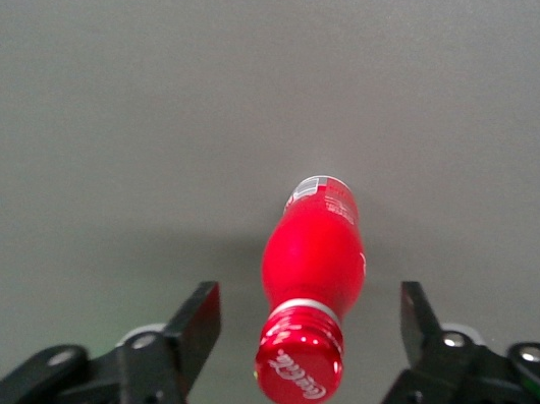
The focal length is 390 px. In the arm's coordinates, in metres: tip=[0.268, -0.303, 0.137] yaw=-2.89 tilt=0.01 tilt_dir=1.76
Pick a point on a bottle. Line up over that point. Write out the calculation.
Bottle: pixel (315, 261)
Going straight down, the gripper lands at: (304, 295)
Error right in the image ≈ 0.003 m
Error up in the image ≈ 0.009 m
Image right, in the arm's axes = (cos(yaw), sin(yaw)) = (cos(-2.89), sin(-2.89)) = (-0.969, -0.249)
Image up, in the arm's axes = (-sin(yaw), cos(yaw)) = (0.249, -0.969)
Move = error right × image right + error up × image up = 0.003 × (-0.969, -0.249) + 0.009 × (0.249, -0.969) = (-0.001, -0.009) m
New position = tip + move = (0.268, -0.303) + (-0.001, -0.009) = (0.267, -0.312) m
Distance to move = √((-0.001)² + (-0.009)²) = 0.009 m
Lined up to begin with (within 0.02 m)? 0.009 < 0.02, so yes
